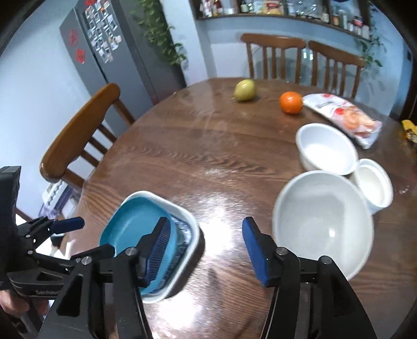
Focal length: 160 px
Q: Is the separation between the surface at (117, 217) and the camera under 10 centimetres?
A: no
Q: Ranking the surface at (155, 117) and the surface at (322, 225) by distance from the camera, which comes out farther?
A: I think the surface at (155, 117).
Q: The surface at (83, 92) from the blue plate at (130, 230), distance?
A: Close to 173.3 centimetres.
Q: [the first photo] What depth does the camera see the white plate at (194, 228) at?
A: About 20.0 centimetres from the camera.
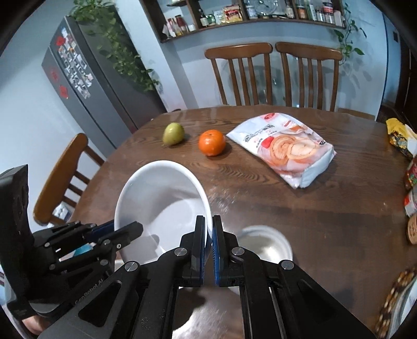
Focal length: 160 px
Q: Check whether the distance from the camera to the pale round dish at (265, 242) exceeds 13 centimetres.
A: yes
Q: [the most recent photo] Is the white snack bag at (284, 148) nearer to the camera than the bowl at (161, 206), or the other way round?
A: The nearer one is the bowl.
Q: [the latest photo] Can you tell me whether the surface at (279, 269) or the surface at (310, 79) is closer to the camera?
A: The surface at (279, 269), it seems.
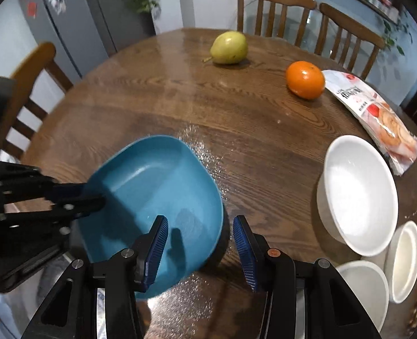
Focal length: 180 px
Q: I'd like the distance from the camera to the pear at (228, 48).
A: 21.9 centimetres, roughly.
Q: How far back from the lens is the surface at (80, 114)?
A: 22.4 centimetres, roughly.
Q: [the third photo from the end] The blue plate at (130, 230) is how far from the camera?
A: I'd say 22.7 centimetres.
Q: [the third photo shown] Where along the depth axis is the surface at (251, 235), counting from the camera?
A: That's 9.5 centimetres.
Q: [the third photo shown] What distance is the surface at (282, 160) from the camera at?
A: It's 17.8 centimetres away.
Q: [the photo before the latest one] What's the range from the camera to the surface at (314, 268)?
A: About 17.3 centimetres from the camera.
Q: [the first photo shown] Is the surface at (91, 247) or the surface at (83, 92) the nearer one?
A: I'd say the surface at (91, 247).
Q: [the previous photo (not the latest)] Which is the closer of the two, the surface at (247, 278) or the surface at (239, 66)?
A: The surface at (247, 278) is closer to the camera.
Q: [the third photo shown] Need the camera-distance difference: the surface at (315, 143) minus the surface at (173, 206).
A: The surface at (315, 143) is 3.4 centimetres farther back.
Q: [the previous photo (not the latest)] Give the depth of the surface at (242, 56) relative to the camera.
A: It's 77.1 centimetres away.
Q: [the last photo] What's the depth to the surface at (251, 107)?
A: Somewhere near 21.2 centimetres.
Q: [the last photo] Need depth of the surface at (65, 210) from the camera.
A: 10.3 centimetres from the camera.
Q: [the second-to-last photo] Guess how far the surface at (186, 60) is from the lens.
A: Its depth is about 107.8 centimetres.
